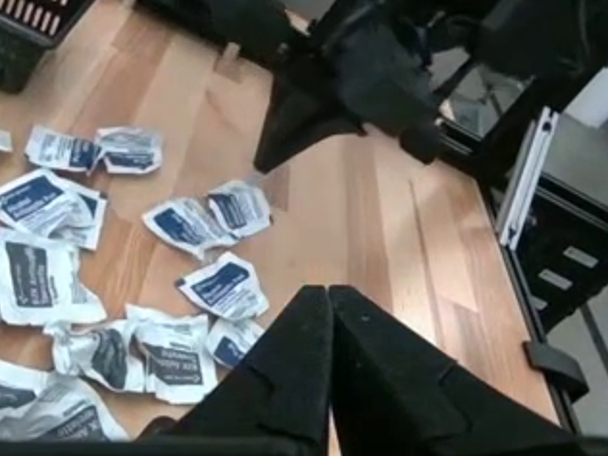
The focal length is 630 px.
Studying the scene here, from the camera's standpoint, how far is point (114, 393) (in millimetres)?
289

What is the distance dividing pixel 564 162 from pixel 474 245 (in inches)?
109.98

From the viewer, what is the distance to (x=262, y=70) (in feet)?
2.040

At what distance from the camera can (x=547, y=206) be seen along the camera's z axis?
2.362ft

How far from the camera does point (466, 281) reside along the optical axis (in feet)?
1.753

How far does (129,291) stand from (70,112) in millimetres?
154

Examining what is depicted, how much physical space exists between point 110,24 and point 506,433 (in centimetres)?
54.5

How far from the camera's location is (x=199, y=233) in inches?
15.67

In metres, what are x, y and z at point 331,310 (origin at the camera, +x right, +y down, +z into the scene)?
(0.004, 0.012, 0.094)

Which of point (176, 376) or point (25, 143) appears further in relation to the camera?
point (25, 143)

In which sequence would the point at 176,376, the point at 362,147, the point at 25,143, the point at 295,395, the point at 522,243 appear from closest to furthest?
the point at 295,395 → the point at 176,376 → the point at 25,143 → the point at 362,147 → the point at 522,243

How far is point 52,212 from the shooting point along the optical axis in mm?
339

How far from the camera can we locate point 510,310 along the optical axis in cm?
53.9

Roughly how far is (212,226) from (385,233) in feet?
0.559

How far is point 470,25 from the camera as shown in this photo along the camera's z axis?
329 mm

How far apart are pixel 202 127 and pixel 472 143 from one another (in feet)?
1.122

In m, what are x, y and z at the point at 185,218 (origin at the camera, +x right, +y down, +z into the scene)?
(-0.077, -0.006, 0.402)

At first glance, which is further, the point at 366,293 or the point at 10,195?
the point at 366,293

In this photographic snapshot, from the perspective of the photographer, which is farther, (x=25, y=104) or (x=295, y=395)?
(x=25, y=104)

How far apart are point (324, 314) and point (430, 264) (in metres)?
0.442

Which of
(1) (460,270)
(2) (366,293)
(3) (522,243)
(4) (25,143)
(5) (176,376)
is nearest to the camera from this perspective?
(5) (176,376)

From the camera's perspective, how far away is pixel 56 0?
0.451 metres

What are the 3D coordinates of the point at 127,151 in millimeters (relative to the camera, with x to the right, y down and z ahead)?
(-120, -52, 415)
